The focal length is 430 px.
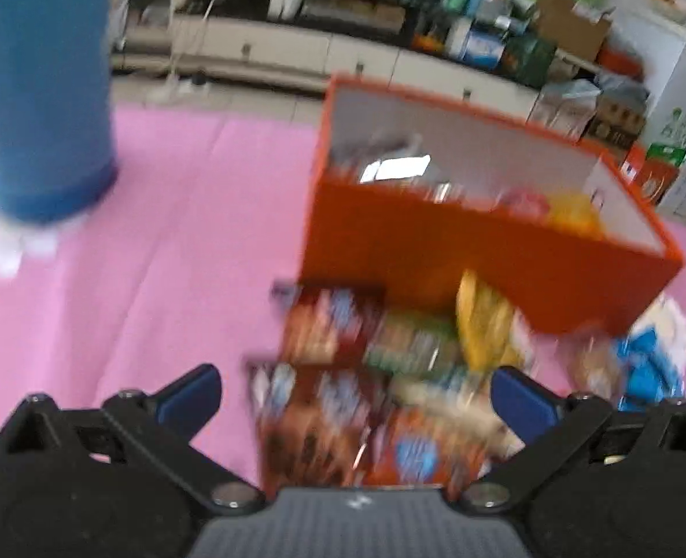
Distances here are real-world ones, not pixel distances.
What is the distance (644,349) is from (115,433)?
0.374 meters

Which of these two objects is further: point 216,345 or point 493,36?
point 493,36

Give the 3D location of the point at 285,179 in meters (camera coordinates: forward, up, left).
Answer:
(0.394, 0.093, 0.054)

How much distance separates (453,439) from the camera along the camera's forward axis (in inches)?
7.83

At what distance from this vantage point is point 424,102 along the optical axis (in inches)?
13.96

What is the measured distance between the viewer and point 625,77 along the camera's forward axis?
1346mm

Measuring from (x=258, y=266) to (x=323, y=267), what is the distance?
0.065 meters

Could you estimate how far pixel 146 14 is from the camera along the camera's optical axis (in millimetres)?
1347

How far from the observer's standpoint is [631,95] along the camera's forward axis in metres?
1.378

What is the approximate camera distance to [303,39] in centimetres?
132.4

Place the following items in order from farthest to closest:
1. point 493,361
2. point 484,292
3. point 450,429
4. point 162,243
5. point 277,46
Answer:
1. point 277,46
2. point 162,243
3. point 484,292
4. point 493,361
5. point 450,429

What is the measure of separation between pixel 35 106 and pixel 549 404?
0.333m

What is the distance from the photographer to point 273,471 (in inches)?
7.37

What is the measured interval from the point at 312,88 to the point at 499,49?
733 mm

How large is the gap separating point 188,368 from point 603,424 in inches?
8.64

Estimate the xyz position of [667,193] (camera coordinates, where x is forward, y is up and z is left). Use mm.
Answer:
(1613, 403, -1561)

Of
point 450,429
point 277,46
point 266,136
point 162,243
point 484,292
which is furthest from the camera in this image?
point 277,46

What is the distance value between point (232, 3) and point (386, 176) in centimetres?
151.5

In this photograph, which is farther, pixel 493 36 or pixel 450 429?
pixel 493 36

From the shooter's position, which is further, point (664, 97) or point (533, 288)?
point (664, 97)

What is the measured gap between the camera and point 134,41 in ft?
4.542

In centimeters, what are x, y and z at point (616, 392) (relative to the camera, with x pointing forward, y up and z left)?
(26.2, -8.5, -19.9)

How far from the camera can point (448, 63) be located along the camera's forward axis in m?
1.377
